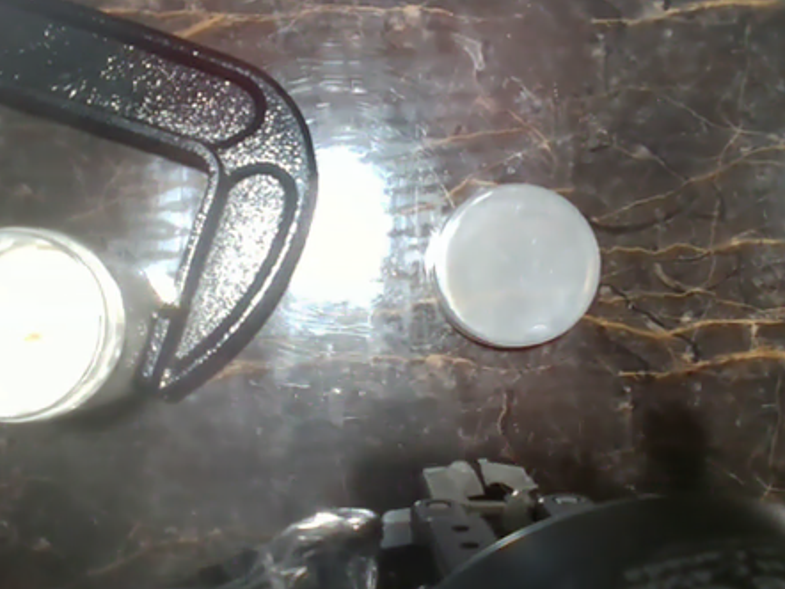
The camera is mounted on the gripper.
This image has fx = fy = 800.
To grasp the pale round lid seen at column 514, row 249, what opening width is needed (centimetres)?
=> approx. 6.3 centimetres
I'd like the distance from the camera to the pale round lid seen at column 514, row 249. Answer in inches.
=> approx. 12.4 inches
